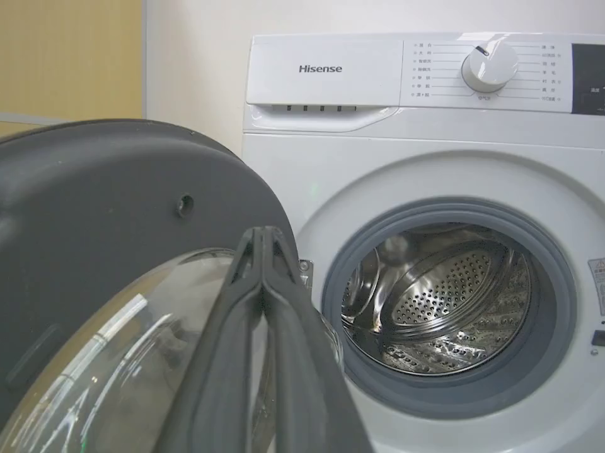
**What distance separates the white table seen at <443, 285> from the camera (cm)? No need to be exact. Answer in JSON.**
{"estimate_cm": null}

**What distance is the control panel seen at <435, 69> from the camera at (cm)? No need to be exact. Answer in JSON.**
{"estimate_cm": 39}

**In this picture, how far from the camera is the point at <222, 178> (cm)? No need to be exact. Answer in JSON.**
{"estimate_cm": 23}

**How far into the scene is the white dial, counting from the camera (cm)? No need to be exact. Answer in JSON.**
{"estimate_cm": 38}

